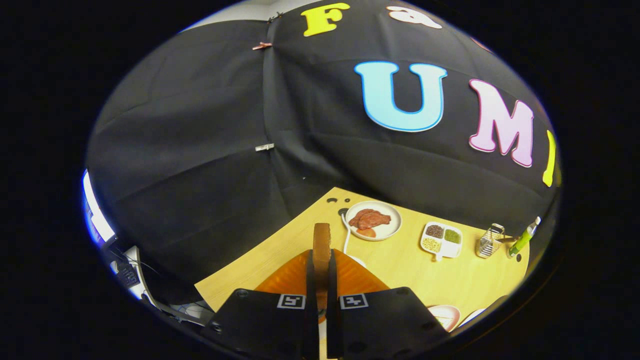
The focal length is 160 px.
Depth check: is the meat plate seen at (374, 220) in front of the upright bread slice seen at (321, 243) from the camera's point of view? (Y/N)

N

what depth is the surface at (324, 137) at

73.8 cm

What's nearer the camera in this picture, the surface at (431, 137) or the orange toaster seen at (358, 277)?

the orange toaster seen at (358, 277)

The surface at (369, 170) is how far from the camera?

69.2 cm

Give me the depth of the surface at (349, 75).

50.3 cm

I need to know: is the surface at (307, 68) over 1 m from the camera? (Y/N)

N

